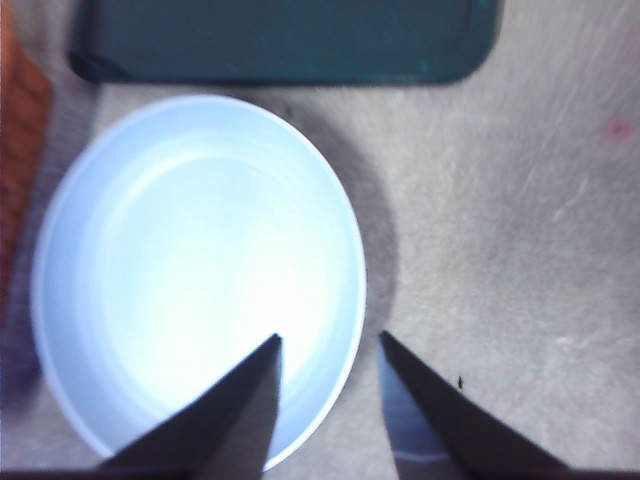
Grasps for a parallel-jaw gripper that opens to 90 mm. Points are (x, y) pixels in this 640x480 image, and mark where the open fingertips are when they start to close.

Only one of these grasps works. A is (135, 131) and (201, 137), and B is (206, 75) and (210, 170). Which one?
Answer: B

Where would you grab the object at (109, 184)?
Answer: [[208, 152], [212, 92]]

